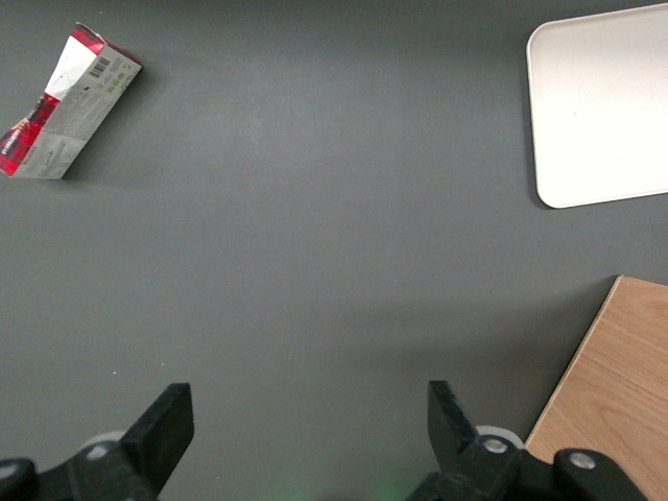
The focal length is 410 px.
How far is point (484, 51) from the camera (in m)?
0.584
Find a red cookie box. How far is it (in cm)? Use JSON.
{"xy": [65, 103], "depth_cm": 51.1}
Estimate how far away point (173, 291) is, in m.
0.637
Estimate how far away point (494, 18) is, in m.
0.578
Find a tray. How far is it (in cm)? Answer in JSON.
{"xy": [600, 103], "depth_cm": 59.2}
